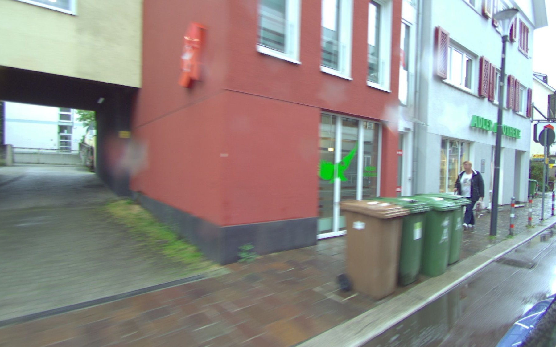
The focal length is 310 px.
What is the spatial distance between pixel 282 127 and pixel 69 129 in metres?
43.3

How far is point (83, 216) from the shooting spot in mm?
7219

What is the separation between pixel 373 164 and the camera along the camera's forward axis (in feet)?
23.7

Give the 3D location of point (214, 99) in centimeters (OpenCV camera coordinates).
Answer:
(-98, -110, 475)

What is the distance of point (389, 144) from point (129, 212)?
6.66 metres

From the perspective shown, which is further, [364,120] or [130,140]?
[130,140]

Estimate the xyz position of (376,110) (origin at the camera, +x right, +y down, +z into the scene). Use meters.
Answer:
(2.16, -1.32, 6.67)

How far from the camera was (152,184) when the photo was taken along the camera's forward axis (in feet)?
25.7

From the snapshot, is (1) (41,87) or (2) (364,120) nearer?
(2) (364,120)

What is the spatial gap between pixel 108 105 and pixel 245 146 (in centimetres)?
995

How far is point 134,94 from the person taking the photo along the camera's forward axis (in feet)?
32.3

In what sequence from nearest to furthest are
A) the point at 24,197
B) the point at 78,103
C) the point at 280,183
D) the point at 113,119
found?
the point at 280,183 → the point at 24,197 → the point at 113,119 → the point at 78,103

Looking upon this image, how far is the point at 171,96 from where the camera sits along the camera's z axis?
6580 millimetres

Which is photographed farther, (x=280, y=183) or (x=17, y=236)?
(x=17, y=236)

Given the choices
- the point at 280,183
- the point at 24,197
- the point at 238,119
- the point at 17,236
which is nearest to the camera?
the point at 238,119

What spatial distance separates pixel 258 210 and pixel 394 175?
12.5ft

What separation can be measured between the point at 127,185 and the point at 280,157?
748 cm

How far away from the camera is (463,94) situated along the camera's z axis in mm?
9272

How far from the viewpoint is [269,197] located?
4.98 m

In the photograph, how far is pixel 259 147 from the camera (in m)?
4.83

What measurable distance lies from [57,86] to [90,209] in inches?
240

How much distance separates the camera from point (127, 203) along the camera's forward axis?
362 inches

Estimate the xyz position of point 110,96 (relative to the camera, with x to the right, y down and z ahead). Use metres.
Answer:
(-6.17, -2.73, 11.27)
